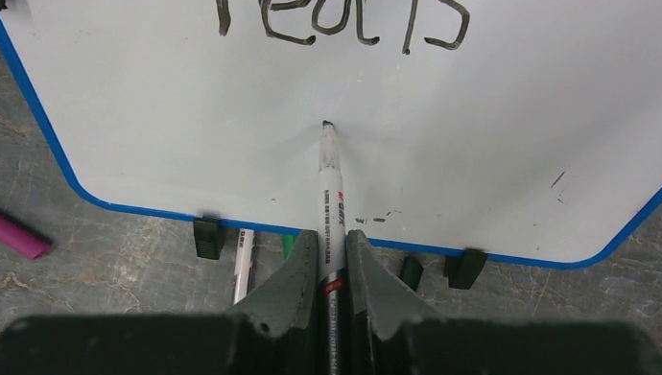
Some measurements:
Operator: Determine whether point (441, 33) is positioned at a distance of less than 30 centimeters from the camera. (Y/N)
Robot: Y.
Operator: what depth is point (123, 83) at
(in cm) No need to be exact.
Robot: 17 centimeters.
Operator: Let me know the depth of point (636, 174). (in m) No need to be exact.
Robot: 0.19 meters.
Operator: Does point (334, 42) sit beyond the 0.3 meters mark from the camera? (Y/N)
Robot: N.
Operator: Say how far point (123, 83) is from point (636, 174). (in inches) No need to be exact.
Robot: 9 inches.
